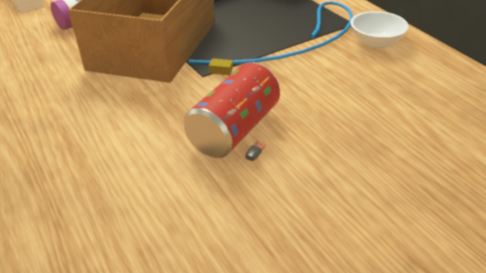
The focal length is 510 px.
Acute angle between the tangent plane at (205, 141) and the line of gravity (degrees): 0
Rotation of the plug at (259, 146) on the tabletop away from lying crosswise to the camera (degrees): 62
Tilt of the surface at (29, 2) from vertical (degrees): 0
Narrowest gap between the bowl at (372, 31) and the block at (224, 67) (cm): 19.5
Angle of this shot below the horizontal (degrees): 38
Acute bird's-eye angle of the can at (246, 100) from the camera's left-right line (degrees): 59
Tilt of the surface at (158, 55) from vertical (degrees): 0
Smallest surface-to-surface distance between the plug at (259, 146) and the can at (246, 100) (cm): 1.3
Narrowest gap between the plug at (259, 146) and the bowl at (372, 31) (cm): 27.3
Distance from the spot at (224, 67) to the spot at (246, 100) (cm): 15.4
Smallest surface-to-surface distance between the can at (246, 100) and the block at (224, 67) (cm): 6.2
